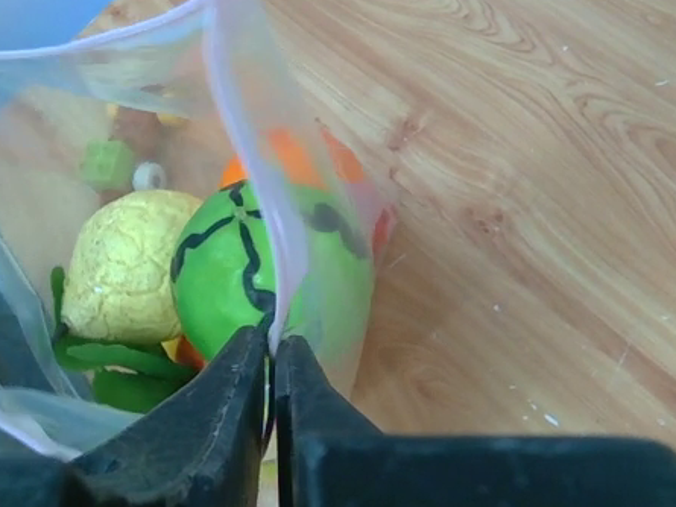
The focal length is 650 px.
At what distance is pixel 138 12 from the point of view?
22.80 inches

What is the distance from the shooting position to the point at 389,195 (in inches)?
17.35

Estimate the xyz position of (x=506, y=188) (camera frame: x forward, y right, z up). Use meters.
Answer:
(0.418, 0.105, 0.040)

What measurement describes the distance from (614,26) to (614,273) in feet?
0.558

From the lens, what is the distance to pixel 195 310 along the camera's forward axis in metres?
0.227

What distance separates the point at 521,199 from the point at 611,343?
0.333ft

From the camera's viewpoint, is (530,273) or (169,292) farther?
(530,273)

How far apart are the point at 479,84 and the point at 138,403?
1.053ft

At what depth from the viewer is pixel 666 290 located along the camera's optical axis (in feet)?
1.214

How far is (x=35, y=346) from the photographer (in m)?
0.231

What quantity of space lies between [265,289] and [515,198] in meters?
0.241

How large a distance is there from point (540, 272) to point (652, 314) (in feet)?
0.208

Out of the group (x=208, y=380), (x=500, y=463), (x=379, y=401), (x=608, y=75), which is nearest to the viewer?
(x=500, y=463)

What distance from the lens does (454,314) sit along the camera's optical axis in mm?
400

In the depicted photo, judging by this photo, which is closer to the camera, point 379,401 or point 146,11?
point 379,401

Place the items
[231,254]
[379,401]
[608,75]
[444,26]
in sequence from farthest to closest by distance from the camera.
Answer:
[444,26]
[608,75]
[379,401]
[231,254]

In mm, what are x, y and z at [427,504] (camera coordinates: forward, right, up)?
(33, 4, -13)

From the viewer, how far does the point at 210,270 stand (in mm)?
224

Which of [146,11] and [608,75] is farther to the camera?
[146,11]

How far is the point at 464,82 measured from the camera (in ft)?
1.494

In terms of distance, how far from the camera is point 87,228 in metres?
0.251

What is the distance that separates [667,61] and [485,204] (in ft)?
0.465

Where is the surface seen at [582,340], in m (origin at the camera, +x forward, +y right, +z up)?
(0.374, 0.137, -0.049)
